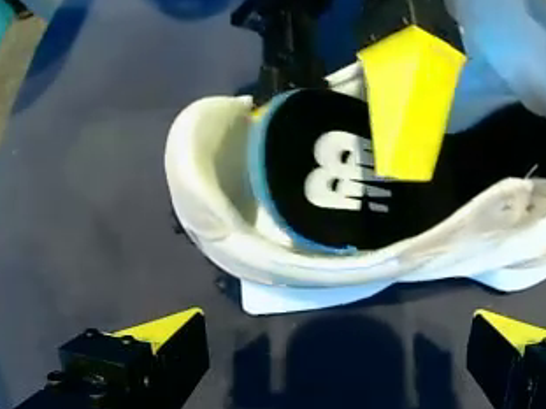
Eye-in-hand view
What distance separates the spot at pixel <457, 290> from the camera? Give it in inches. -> Around 7.6 in.
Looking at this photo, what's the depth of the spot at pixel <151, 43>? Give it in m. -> Around 0.302 m.
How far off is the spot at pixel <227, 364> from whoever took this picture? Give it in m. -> Around 0.209 m.
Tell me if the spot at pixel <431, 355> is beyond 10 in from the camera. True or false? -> False.
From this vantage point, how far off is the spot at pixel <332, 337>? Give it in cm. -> Around 20.2 cm.
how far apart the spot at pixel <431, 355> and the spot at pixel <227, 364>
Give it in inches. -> Around 4.7 in.
